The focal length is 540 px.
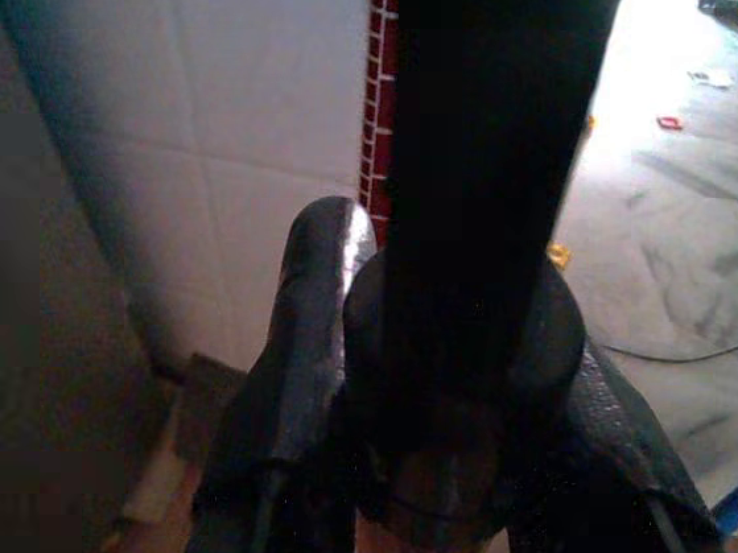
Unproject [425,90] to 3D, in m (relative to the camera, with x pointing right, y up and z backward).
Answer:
(0.006, 0.020, -0.058)

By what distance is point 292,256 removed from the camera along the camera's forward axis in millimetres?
91

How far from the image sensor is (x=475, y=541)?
74 millimetres

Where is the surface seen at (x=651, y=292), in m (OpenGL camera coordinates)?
(0.609, -0.034, -1.147)

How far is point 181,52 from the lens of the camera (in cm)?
47.1

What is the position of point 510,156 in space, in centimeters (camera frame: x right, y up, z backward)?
(1.5, 1.3, -5.8)

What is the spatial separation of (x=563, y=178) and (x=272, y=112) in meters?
0.46

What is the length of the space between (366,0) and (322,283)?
371 mm

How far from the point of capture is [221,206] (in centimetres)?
59.3

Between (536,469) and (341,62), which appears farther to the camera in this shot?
(341,62)

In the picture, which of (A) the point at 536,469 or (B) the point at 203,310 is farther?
(B) the point at 203,310

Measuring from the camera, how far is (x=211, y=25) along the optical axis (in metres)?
0.44

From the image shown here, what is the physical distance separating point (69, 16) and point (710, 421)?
1092 mm

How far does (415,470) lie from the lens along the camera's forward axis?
0.209 feet

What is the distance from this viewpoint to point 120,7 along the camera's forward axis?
45.7 cm

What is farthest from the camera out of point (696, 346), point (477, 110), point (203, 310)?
point (696, 346)

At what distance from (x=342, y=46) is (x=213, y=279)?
1.245 ft

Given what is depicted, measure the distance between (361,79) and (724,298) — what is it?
1072mm

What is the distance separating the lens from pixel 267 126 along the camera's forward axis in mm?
497

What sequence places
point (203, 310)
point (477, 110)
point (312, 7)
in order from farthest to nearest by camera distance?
point (203, 310) > point (312, 7) > point (477, 110)

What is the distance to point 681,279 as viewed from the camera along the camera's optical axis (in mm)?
1181

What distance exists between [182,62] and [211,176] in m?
0.12

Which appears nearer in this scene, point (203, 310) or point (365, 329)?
point (365, 329)
